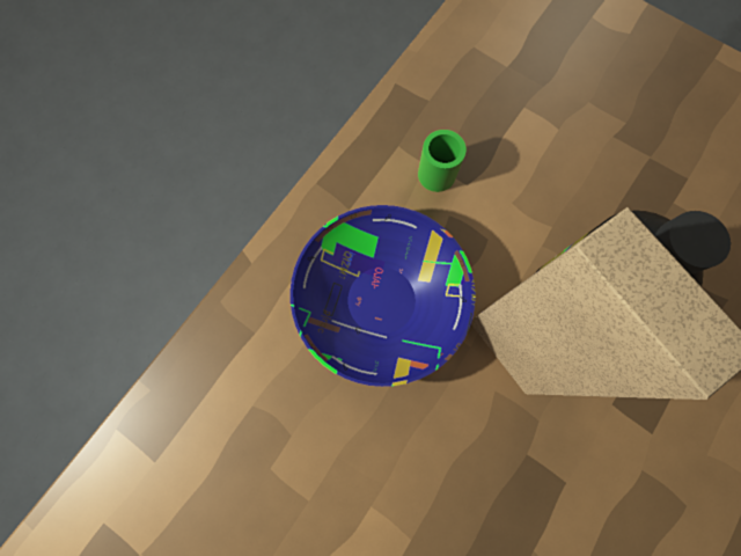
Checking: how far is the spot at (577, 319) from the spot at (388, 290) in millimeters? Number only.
187
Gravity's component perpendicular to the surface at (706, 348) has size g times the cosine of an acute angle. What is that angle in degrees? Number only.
0
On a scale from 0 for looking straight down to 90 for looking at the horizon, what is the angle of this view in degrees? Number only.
14
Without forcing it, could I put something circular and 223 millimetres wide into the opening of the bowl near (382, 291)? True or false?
false
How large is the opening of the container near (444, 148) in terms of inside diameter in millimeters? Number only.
26
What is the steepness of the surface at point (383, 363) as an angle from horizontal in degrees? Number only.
40
